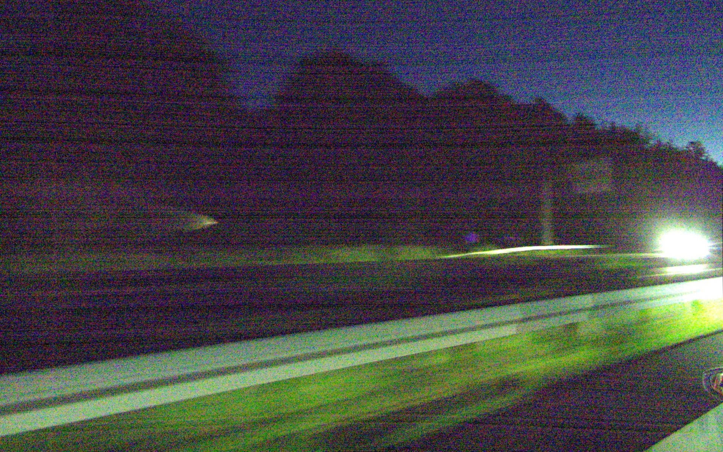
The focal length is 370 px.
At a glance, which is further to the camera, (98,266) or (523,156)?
(523,156)

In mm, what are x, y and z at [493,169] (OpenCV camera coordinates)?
(12808, -5673, 36887)

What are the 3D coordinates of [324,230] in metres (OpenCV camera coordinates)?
(-3.09, 0.14, 28.46)

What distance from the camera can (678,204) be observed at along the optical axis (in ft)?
196

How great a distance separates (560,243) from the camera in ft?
137

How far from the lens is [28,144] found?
63.9ft

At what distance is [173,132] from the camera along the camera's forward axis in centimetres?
2294

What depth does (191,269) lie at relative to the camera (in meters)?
17.3

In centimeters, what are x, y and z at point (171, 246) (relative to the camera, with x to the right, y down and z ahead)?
(-1147, 101, 2200)

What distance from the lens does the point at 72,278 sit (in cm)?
1360

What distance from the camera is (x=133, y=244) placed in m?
21.1

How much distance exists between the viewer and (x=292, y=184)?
2747 centimetres

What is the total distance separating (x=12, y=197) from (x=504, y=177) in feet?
122

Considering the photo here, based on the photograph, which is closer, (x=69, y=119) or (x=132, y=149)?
(x=69, y=119)

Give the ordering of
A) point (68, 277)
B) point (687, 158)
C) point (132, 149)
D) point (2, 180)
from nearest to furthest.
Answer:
point (68, 277)
point (2, 180)
point (132, 149)
point (687, 158)

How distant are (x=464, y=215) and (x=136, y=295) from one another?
33.9m

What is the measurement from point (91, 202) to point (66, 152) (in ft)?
9.44

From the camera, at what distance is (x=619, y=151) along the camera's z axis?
165 ft

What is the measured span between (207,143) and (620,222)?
5320 cm

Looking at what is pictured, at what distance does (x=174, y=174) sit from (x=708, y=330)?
2598 cm

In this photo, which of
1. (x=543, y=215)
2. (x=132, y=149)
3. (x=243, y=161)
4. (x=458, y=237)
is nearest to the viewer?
(x=132, y=149)

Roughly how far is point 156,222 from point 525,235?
34550 mm

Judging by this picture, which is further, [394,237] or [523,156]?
[523,156]
